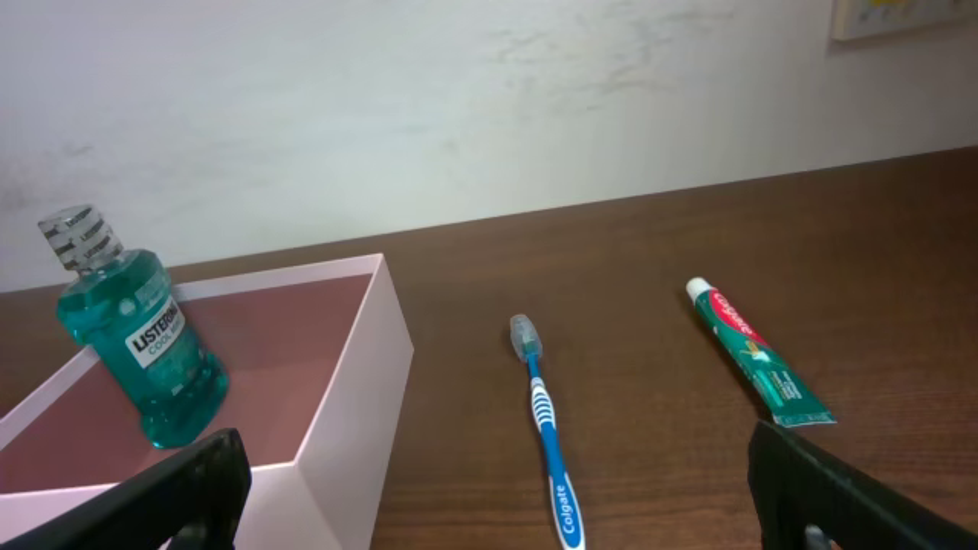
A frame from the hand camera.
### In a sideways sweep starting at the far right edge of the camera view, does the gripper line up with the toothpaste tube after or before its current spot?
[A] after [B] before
B

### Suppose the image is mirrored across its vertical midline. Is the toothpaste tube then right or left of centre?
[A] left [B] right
A

